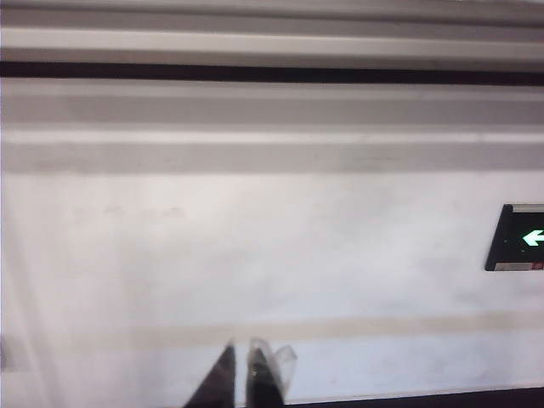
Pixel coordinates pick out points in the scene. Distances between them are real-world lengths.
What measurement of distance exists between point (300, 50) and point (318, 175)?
1.208 ft

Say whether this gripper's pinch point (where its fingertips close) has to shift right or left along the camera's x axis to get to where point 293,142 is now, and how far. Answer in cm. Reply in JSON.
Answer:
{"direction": "right", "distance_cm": 3.4}

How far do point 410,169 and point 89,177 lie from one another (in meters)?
0.56

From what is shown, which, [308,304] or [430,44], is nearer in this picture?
[430,44]

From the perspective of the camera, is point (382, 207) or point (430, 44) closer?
point (430, 44)

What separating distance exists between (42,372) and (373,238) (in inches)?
30.00

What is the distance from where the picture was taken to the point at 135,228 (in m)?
0.70

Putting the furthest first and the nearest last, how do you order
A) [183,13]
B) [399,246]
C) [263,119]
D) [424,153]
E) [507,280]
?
[507,280] > [399,246] > [424,153] > [263,119] > [183,13]

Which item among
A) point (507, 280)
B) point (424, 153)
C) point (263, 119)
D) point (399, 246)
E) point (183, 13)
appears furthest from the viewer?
point (507, 280)

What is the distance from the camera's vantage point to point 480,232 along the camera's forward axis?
785 millimetres

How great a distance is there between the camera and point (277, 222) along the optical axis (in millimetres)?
720

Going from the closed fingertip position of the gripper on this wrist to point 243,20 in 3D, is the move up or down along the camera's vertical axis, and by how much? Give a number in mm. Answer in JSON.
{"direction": "up", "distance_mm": 195}

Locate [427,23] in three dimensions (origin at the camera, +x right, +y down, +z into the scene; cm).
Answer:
(13.3, -16.3, 34.8)

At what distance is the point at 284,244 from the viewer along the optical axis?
29.27 inches

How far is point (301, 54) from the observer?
12.98 inches

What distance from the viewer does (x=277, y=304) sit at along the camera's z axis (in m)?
0.81

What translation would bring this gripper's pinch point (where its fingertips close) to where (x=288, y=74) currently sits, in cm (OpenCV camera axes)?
(1.8, -15.4, 25.0)

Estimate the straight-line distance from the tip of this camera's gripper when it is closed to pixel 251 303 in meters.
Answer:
0.73

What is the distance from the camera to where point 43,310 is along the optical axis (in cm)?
76.0

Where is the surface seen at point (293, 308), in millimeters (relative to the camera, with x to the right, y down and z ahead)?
(31, 222, 822)

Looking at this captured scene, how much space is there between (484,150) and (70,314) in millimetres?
848

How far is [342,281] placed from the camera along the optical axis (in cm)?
80.3

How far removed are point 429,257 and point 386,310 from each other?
157 mm

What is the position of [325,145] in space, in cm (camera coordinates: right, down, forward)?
(8.0, -10.2, 66.0)

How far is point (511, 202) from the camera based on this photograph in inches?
29.88

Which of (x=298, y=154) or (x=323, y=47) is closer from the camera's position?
(x=323, y=47)

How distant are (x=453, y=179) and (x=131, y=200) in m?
0.58
